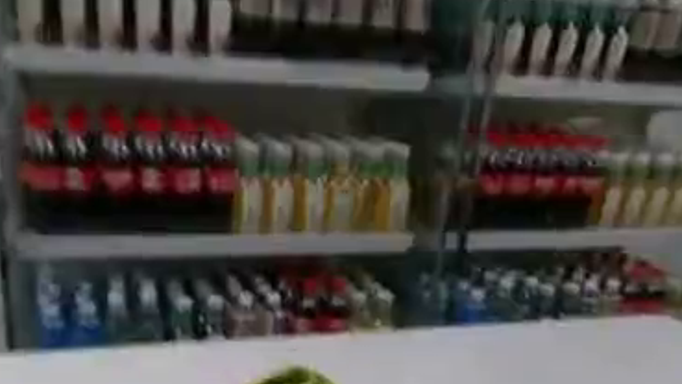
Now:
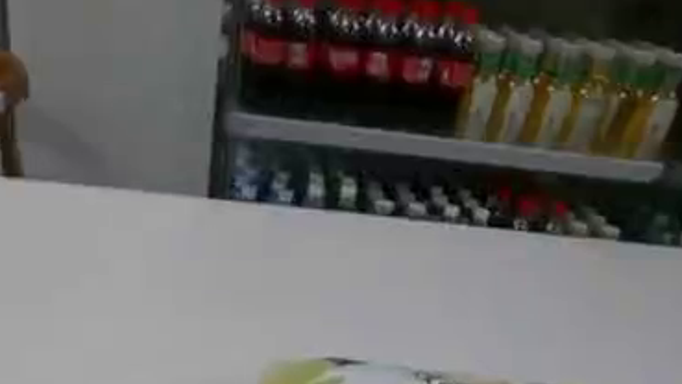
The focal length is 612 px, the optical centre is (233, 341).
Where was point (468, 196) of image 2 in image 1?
[260, 281]
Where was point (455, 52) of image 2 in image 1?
[219, 162]
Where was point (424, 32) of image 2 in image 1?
[188, 147]
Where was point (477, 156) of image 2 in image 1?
[258, 247]
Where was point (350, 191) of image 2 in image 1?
[150, 295]
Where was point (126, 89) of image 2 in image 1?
out of view
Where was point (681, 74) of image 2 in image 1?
[405, 162]
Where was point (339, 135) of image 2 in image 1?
[127, 246]
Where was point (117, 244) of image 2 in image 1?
out of view
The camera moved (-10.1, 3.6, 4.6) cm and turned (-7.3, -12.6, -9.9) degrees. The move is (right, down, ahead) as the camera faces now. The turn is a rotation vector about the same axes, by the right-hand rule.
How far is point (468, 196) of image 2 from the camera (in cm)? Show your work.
Same point in image 1: (260, 281)
Lens distortion: small
Corrected for the turn = (260, 281) rotated by (7.3, 12.6, 9.9) degrees = (418, 215)
Disparity in x = 418 - 468 = -50 px
Pixels from centre = 418 - 233 = 185 px
Depth = (focal length · move right - pixels from centre · move ahead) / disparity = (612 · (-10.1) - 185 · 4.6) / (-50) = (-6181.2 - 851) / (-50) = -7032.2 / (-50) = 140.6 cm
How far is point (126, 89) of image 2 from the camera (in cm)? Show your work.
Same point in image 1: out of view, so can't triangulate
Estimated depth ≈ 172.1 cm
